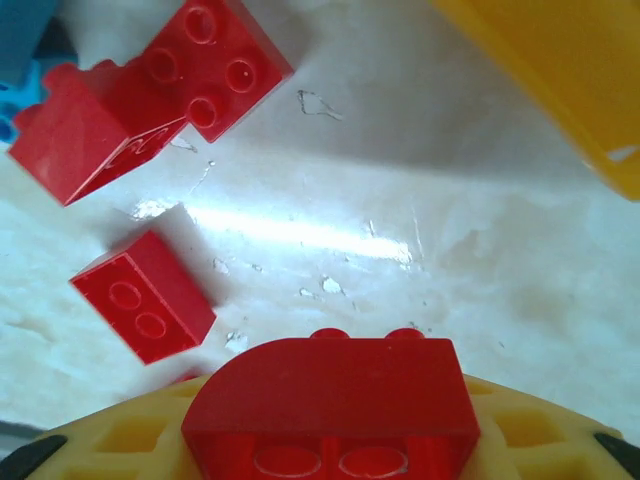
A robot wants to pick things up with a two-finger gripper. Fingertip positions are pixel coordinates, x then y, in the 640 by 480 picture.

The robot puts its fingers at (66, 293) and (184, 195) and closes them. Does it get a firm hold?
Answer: No

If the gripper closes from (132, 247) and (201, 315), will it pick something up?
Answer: No

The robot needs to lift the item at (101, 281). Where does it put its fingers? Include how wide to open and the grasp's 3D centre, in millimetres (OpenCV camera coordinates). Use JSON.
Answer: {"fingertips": [[95, 209], [231, 345]], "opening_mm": 81, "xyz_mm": [-65, 16, 168]}

